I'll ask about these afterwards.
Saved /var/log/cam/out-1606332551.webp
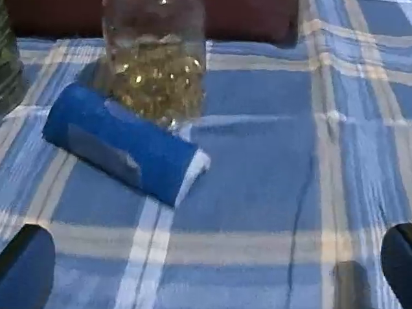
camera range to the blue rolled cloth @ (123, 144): 6 inches.
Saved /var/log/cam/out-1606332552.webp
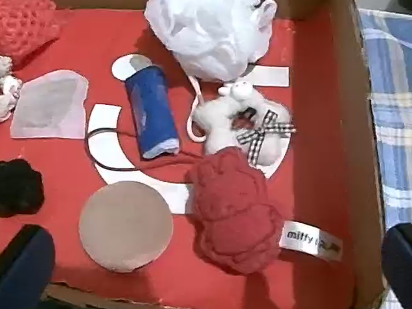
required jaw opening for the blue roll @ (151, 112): 1 inch.
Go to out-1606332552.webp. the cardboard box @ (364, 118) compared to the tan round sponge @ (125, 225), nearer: The cardboard box.
